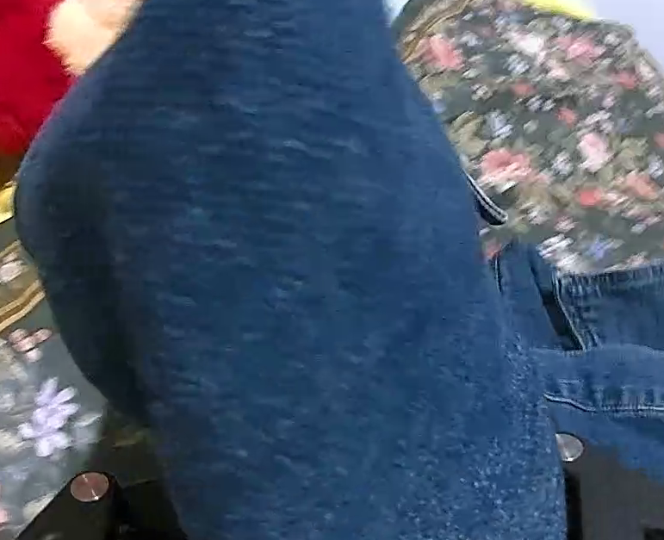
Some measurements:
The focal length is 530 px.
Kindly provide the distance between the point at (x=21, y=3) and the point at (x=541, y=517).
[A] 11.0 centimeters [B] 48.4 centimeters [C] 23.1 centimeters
[B]
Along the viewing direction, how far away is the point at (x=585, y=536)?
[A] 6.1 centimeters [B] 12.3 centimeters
[A]
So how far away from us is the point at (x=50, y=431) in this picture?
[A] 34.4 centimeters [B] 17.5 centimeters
[B]
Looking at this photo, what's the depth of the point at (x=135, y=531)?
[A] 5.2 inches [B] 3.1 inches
[B]
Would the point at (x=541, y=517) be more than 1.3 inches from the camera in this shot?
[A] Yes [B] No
[A]
